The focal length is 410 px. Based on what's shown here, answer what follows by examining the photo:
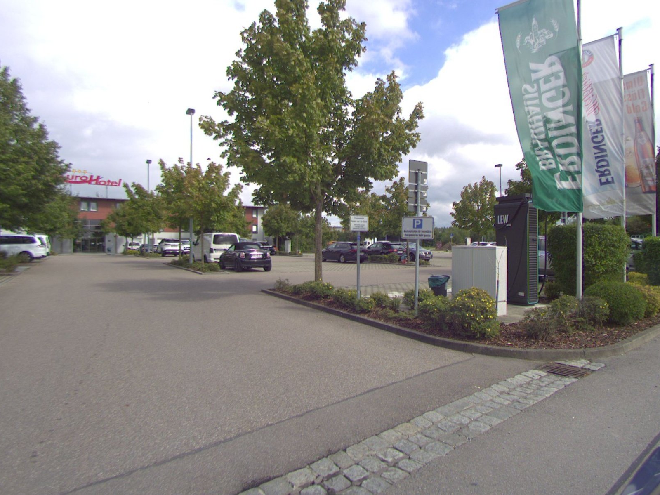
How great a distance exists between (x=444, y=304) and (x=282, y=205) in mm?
6816

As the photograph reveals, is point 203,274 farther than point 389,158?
Yes

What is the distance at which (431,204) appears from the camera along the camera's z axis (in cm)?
2626

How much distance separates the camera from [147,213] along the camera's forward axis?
3454cm

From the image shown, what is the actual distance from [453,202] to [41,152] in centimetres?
3266

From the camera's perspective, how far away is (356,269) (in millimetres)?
21162

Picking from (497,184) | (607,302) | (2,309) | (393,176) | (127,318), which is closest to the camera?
(607,302)

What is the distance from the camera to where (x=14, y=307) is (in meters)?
8.84

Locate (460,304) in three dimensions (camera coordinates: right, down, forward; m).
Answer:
(1.93, 0.81, 6.01)

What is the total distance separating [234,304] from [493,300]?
5.60 metres

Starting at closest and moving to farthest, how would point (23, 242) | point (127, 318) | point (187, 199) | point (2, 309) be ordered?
point (127, 318), point (2, 309), point (187, 199), point (23, 242)

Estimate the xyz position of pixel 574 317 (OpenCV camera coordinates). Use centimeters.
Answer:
(446, 122, 734)

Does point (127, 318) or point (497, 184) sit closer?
point (127, 318)

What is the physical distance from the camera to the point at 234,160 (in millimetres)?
9707

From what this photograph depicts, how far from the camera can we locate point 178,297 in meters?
10.5

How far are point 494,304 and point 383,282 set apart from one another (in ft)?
26.5

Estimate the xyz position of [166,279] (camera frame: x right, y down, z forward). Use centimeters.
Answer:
(-599, 111, 1521)

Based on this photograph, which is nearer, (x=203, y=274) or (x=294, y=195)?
(x=294, y=195)

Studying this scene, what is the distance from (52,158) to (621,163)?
20.8 metres

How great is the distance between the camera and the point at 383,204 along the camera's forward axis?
90.9ft

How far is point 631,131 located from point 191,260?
20.7m

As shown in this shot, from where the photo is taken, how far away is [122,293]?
11.1m

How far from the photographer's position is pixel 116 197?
6648cm
